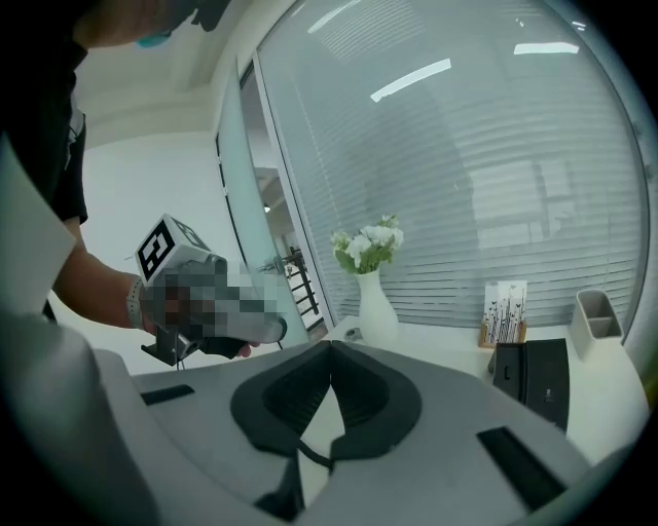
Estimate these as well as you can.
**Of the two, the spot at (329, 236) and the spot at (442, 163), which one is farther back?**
spot at (329, 236)

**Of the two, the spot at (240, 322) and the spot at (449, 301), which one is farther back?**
spot at (449, 301)

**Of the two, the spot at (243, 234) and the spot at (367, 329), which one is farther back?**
spot at (243, 234)

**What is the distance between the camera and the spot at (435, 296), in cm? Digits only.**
37.2

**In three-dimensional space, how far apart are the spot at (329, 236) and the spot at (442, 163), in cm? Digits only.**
40.3

